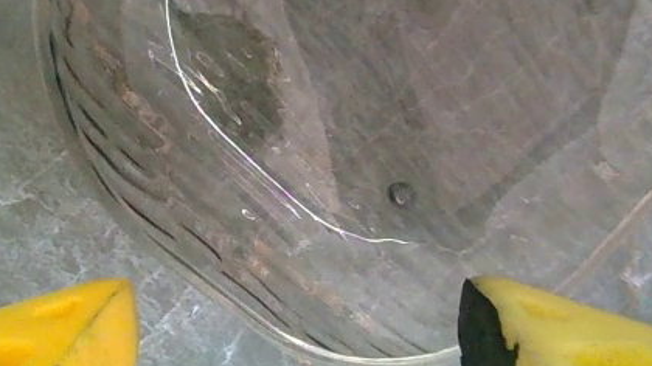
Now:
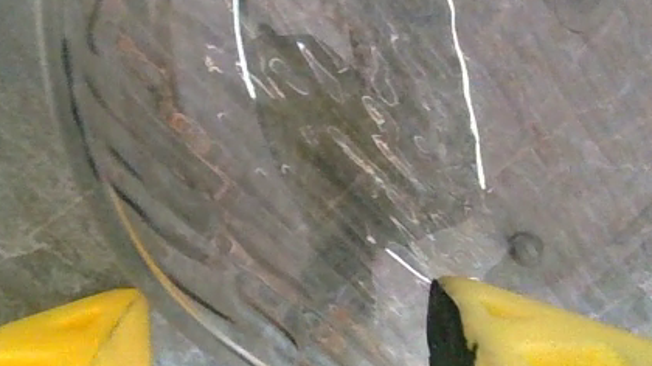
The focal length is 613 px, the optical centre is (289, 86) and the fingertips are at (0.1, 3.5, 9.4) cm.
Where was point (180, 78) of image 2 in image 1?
[130, 66]
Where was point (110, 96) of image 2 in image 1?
[83, 78]
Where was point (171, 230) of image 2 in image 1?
[129, 179]
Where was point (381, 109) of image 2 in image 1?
[281, 89]
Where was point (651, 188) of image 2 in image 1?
[499, 148]
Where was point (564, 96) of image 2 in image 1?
[422, 77]
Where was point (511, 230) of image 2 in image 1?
[390, 181]
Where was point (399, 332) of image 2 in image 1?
[309, 263]
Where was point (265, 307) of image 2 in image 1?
[205, 238]
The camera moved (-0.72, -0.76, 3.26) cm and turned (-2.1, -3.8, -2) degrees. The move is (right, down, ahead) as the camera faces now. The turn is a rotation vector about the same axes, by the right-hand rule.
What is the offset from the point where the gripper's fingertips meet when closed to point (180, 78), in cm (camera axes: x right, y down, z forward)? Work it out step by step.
In image 1: (130, 66)
Lens distortion: small
With the camera's turn undone = (130, 66) rotated by (2.1, 3.8, 2) degrees = (174, 39)
Disparity in y = 39 − 78 = -39 px
Pixels from centre = 39 − 86 = -47 px
Depth = (focal length × move down − pixels from centre × move ahead) ÷ disparity = (613 × (-0.76) − (-47) × 3.26) ÷ (-39) = (-465.88 − (-153.22)) ÷ (-39) = -312.66 ÷ (-39) = 8.0 cm
Right of the camera = (x − centre x) × depth ÷ focal length = (180 − 289) × 8.0 ÷ 613 = -1.4 cm
Down from the camera = (y − centre y) × depth ÷ focal length = (78 − 86) × 8.0 ÷ 613 = -0.1 cm
From the fingertips = (right, down, depth) − fingertips = (-1.4, -0.1, 8.0) − (0.1, 3.5, 9.4) = (-1.5, -3.6, -1.4) cm
If I closed now, would that point be between the fingertips? no
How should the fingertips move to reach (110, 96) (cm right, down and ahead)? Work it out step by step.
In image 1: (83, 78)
Lens distortion: small
With the camera's turn undone = (83, 78) rotated by (2.1, 3.8, 2) degrees = (128, 50)
Disparity in y = 50 − 96 = -46 px
Pixels from centre = 50 − 86 = -36 px
Depth = (focal length × move down − pixels from centre × move ahead) ÷ disparity = (613 × (-0.76) − (-36) × 3.26) ÷ (-46) = (-465.88 − (-117.36)) ÷ (-46) = -348.52 ÷ (-46) = 7.6 cm
Right of the camera = (x − centre x) × depth ÷ focal length = (110 − 289) × 7.6 ÷ 613 = -2.2 cm
Down from the camera = (y − centre y) × depth ÷ focal length = (96 − 86) × 7.6 ÷ 613 = 0.1 cm
From the fingertips = (right, down, depth) − fingertips = (-2.2, 0.1, 7.6) − (0.1, 3.5, 9.4) = (-2.3, -3.4, -1.8) cm
If I closed now, would that point be between the fingertips? no
